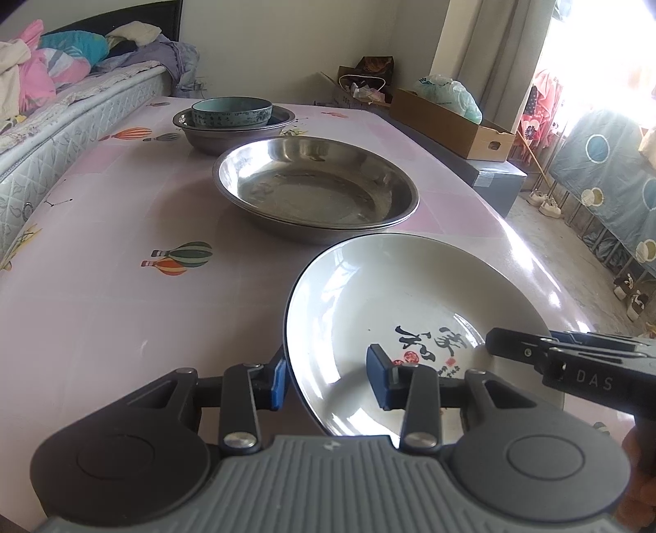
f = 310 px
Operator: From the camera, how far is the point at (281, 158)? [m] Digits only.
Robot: 0.316
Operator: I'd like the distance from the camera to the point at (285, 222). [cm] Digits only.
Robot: 22.1
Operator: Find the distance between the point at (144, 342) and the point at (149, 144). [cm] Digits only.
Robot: 35.1
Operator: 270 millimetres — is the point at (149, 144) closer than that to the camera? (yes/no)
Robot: no
